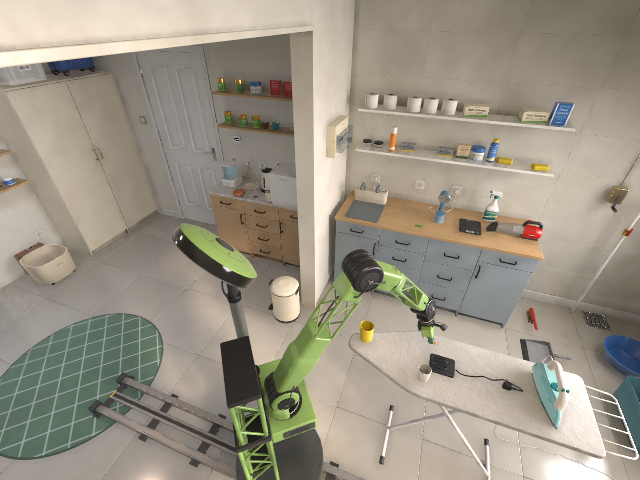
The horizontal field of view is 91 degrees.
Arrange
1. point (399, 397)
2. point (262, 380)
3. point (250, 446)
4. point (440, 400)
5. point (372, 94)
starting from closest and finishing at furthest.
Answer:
point (250, 446), point (440, 400), point (262, 380), point (399, 397), point (372, 94)

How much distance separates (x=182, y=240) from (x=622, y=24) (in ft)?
9.099

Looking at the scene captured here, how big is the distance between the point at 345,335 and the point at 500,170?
74.90 inches

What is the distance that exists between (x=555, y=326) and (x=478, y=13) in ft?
8.690

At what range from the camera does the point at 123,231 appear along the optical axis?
4.021 meters

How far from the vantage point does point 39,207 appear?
341.9 cm

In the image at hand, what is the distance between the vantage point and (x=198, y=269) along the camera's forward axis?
349.0cm

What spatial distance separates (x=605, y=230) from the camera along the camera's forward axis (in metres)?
2.575

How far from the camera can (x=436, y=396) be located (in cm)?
145.1

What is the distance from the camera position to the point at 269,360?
8.470 ft

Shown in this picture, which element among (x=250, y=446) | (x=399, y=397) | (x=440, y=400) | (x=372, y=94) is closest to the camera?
(x=250, y=446)

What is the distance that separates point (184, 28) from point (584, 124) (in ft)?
8.642

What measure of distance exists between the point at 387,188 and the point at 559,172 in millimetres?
1348

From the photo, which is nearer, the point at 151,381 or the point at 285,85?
the point at 151,381

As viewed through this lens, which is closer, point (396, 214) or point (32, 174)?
point (396, 214)

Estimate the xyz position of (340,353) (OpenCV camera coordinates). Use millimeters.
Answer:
(171, 946, 2637)

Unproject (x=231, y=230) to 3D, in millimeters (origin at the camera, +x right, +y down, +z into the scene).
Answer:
(-976, -105, 3490)

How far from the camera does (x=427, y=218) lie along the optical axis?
2.758 m

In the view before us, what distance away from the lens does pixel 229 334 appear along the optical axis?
2.790 m

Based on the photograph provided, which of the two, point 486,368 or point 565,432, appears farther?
point 486,368

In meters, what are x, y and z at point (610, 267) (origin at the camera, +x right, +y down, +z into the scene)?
(2.499, 0.237, 2.721)

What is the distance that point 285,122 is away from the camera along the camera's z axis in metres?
3.042

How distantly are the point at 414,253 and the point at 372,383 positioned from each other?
1103mm
